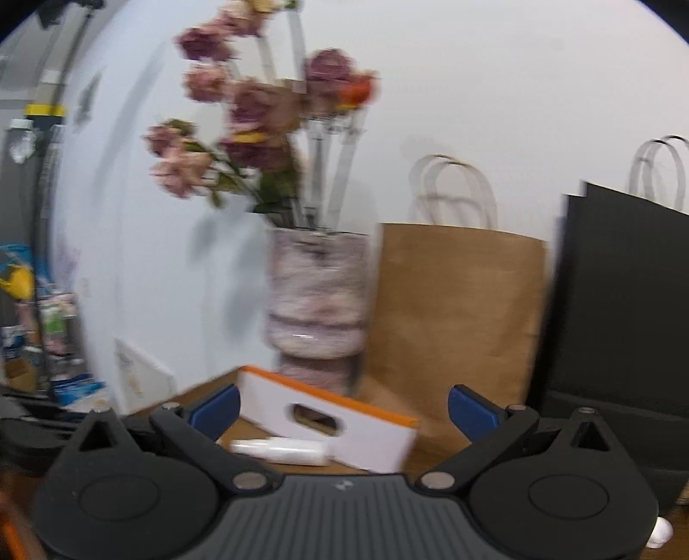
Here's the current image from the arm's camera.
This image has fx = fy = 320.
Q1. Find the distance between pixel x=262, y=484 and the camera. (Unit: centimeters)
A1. 5.5 cm

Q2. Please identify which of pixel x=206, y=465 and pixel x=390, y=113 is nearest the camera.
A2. pixel x=206, y=465

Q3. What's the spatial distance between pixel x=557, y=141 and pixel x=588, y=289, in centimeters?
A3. 21.1 cm

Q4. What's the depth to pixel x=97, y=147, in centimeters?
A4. 96.7 cm

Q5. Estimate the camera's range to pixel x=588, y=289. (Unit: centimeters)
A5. 23.2 cm

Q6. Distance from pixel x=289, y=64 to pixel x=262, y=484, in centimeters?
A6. 64.8 cm

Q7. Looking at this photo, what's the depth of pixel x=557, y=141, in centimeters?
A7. 29.9 cm

